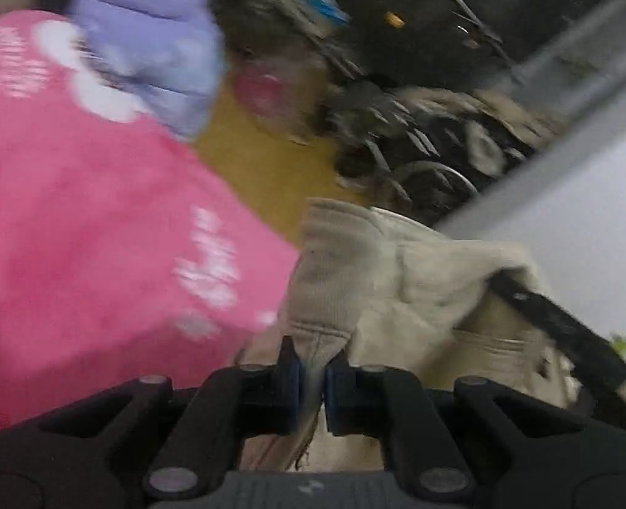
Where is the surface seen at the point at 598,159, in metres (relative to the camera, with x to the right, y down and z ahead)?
(0.995, -0.318, 1.334)

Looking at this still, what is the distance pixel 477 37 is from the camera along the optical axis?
262.5cm

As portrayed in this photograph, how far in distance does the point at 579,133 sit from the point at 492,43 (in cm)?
145.6

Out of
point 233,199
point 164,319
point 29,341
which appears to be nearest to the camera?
point 29,341

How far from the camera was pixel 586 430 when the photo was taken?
6.7cm

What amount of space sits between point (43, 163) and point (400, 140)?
1.825 meters

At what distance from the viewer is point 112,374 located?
0.306 meters

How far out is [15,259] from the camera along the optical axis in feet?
0.957

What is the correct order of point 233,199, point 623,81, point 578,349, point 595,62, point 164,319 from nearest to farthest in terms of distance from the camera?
point 578,349 < point 164,319 < point 233,199 < point 623,81 < point 595,62

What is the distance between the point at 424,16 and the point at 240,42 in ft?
4.373

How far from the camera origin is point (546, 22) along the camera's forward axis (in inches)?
98.64

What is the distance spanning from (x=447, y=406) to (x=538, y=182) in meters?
1.697

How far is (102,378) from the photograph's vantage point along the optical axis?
29.8 centimetres

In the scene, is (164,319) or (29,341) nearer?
(29,341)

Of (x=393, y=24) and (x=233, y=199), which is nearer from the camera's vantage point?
(x=233, y=199)

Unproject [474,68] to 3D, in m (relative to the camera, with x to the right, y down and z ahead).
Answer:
(1.092, -1.240, 2.739)

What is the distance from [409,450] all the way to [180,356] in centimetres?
32.3

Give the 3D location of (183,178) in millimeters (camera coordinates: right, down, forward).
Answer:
(-142, -83, 479)

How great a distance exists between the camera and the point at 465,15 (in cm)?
255.7

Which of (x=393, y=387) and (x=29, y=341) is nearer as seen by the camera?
(x=393, y=387)

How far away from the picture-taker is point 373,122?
2061mm

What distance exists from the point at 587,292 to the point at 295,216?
3.879 ft

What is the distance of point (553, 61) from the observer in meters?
2.534
